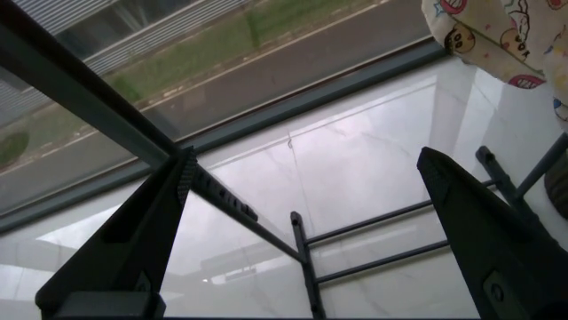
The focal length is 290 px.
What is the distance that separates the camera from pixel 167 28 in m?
0.914

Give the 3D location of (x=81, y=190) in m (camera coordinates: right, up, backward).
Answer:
(-0.978, -0.152, -1.414)

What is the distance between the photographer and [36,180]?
1.343 m

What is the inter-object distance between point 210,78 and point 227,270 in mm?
724

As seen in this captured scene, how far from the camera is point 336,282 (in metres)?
0.930

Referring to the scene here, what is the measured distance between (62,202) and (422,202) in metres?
1.624

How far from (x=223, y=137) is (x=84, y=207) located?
0.807 meters

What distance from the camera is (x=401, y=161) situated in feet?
3.337

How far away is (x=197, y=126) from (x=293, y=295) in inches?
30.97

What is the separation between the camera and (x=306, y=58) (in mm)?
1116

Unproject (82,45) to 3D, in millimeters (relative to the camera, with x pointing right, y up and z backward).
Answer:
(-619, 356, -899)

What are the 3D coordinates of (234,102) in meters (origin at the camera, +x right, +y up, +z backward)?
(-0.191, 0.239, -1.212)

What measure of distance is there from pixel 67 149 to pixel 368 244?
127.7 centimetres

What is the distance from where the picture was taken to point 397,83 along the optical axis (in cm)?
115.0

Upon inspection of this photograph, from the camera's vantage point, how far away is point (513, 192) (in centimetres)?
85.9

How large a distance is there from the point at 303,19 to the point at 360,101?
390 millimetres

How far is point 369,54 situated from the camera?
1.158m

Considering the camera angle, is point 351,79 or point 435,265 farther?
point 351,79

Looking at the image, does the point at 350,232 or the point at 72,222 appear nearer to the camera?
the point at 350,232

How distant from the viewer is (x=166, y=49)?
96.8 cm
